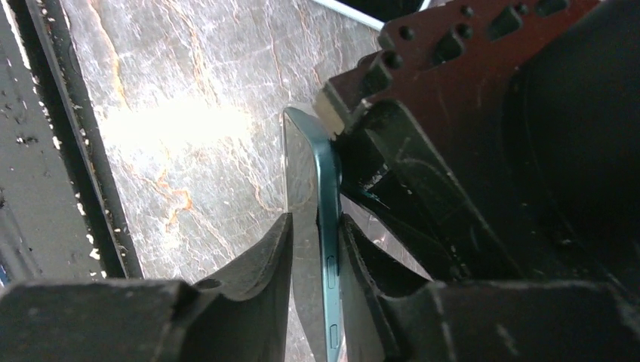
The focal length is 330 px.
The surface at <481, 23> is at a depth of 72 mm.
The surface at <21, 111> is at a depth of 169 mm.
The surface at <470, 79> is at a depth of 61 mm.
